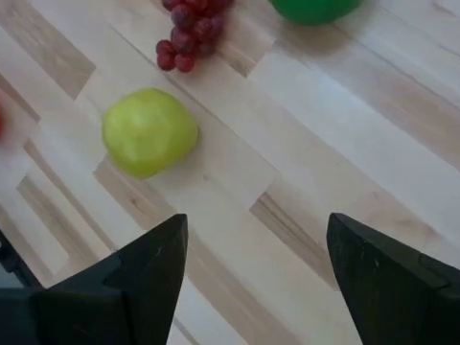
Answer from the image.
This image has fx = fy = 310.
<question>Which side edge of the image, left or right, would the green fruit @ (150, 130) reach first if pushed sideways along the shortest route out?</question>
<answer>left</answer>
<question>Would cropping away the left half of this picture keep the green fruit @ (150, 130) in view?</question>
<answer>no</answer>
